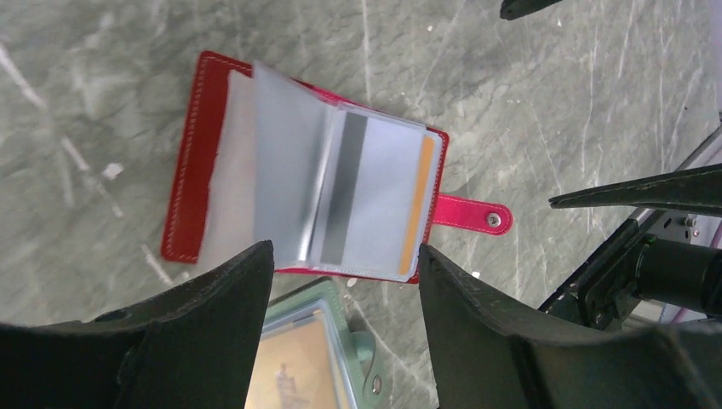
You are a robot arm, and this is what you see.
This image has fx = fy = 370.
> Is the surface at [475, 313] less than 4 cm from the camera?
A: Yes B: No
B: No
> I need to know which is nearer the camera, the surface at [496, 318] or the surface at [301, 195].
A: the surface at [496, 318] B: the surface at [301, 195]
A: the surface at [496, 318]
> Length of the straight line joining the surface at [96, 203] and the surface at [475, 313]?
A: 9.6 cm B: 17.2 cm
B: 17.2 cm
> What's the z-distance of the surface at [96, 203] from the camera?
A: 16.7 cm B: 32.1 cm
A: 16.7 cm
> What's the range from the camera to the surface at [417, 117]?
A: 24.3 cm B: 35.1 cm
A: 24.3 cm
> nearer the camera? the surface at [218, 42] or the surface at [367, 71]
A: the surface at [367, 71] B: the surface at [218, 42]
B: the surface at [218, 42]
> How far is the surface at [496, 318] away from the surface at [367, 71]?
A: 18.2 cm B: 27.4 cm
A: 18.2 cm
